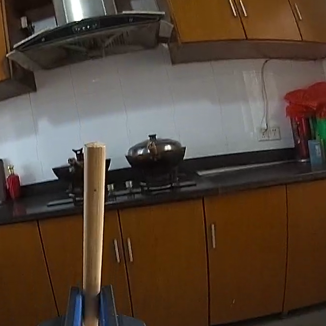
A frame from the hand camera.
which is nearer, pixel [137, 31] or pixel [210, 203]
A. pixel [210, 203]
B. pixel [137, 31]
A
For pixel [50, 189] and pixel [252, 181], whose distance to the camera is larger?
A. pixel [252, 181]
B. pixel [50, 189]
B
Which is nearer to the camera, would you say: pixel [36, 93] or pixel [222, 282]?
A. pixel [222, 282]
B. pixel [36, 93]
A
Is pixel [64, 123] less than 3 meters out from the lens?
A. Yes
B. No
A
